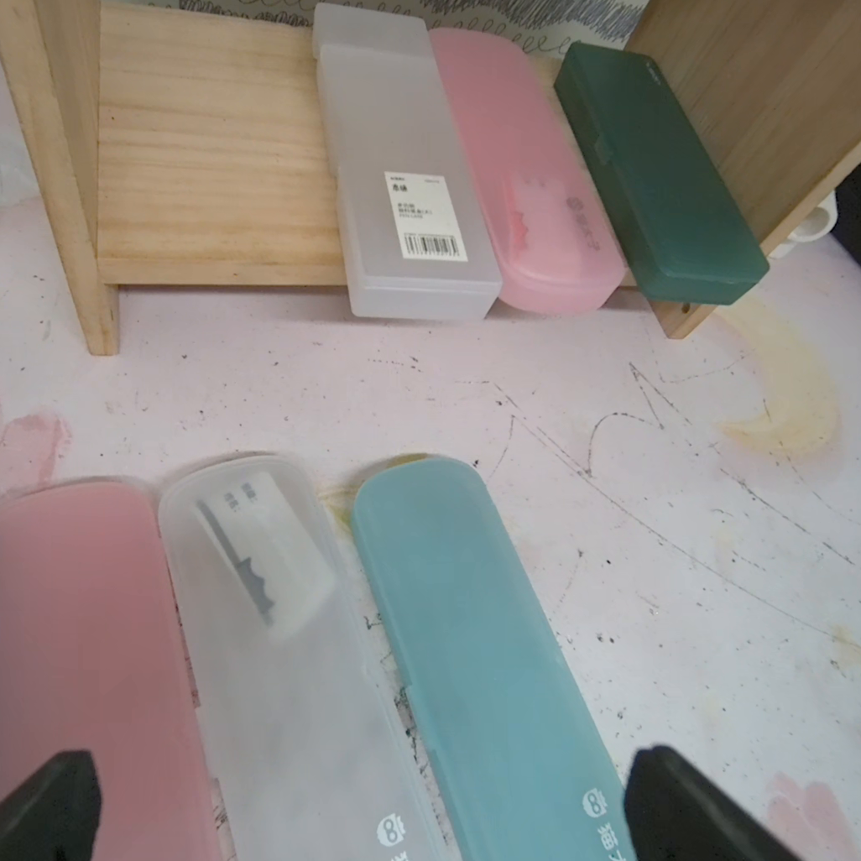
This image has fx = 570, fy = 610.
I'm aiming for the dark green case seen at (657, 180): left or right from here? Right.
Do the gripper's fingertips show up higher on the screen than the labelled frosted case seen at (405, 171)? No.
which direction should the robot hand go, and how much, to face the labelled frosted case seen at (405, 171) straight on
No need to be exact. Right by 2 cm, up by 8 cm.
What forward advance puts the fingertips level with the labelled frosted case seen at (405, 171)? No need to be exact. 25 cm.
